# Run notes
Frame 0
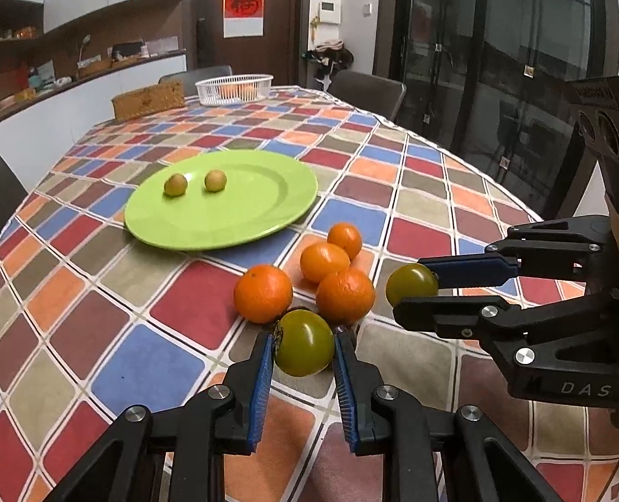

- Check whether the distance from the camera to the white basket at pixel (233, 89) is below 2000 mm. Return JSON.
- {"estimate": true}
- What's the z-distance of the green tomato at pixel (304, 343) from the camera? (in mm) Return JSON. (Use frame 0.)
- {"estimate_mm": 107}
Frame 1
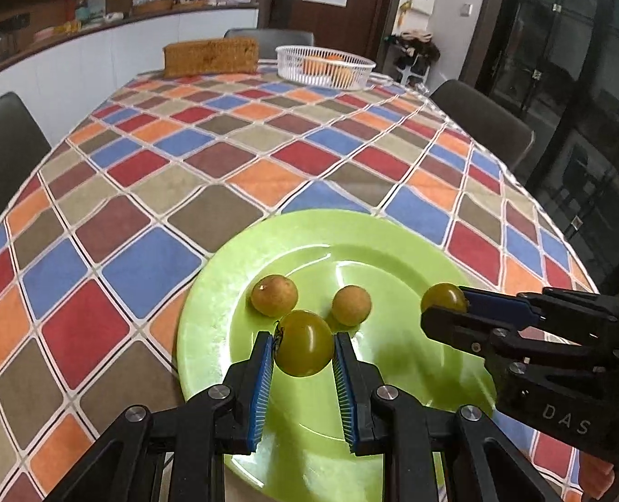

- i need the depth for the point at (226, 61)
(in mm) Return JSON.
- {"estimate_mm": 592}
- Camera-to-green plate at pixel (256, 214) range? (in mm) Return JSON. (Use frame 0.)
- {"estimate_mm": 284}
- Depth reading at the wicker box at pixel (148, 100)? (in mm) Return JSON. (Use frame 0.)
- {"estimate_mm": 726}
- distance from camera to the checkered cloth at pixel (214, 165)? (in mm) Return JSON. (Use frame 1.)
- {"estimate_mm": 301}
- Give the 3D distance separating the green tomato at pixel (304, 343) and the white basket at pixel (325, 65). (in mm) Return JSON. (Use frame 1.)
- {"estimate_mm": 654}
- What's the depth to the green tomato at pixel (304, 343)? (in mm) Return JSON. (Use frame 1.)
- {"estimate_mm": 105}
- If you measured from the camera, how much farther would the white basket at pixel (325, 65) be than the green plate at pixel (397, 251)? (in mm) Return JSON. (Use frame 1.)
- {"estimate_mm": 330}
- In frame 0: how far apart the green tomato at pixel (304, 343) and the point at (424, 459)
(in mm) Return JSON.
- {"estimate_mm": 66}
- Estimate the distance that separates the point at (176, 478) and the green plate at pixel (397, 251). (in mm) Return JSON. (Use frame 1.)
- {"estimate_mm": 216}
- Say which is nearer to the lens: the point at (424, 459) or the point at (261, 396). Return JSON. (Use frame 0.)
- {"estimate": "point at (424, 459)"}
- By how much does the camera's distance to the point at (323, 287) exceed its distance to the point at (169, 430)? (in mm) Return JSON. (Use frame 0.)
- {"estimate_mm": 115}
